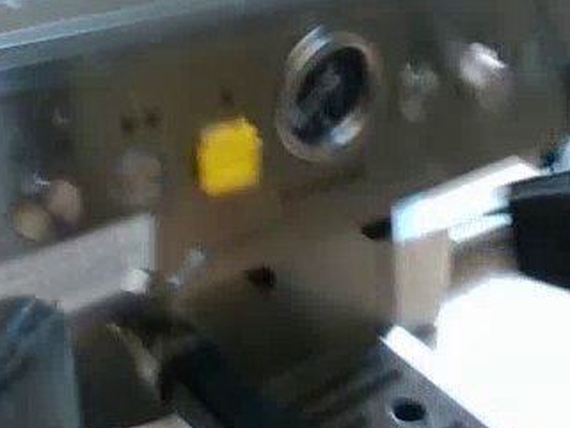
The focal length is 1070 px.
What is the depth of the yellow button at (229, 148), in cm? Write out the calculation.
Physical span ≈ 2.5 cm
Opposite edges: (229, 119), (229, 196)
Span in pixels = 196 - 119 = 77 px
Distance from the camera = focal length × physical span / span in pixels = 1070 × 2.5 / 77 = 34.7 cm
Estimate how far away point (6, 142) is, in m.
0.281
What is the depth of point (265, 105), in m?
0.339
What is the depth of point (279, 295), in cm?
53.1
